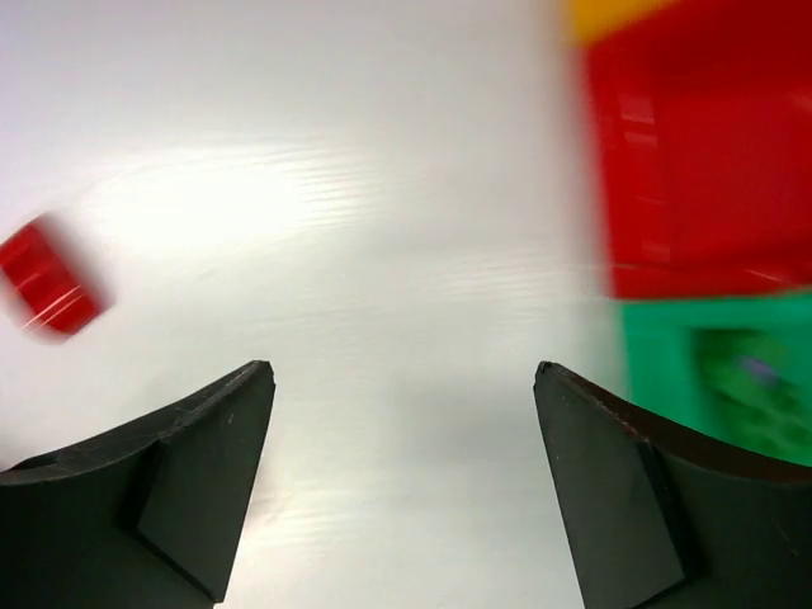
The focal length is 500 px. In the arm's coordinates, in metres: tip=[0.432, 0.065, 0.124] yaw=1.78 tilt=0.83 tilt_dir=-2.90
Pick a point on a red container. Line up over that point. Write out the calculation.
Red container: at (700, 88)
Spot straight below the gripper: (414, 335)
Gap right in the picture: about 0.142 m
Gap up in the picture: about 0.121 m
Picture right, in the arm's axes = (cos(yaw), sin(yaw)) = (cos(1.78), sin(1.78)) = (-0.208, 0.978)
Picture up, in the arm's axes = (-sin(yaw), cos(yaw)) = (-0.978, -0.208)
Move = gap right * picture right + gap up * picture up = 0.142 * (-0.208, 0.978) + 0.121 * (-0.978, -0.208) = (-0.148, 0.114) m
Target = tip + move = (0.432, 0.065) + (-0.148, 0.114) = (0.284, 0.179) m
Distance to move = sqrt((-0.148)^2 + 0.114^2) = 0.187 m
Lined up to begin with (within 0.02 m)? 0.187 >= 0.02, so no
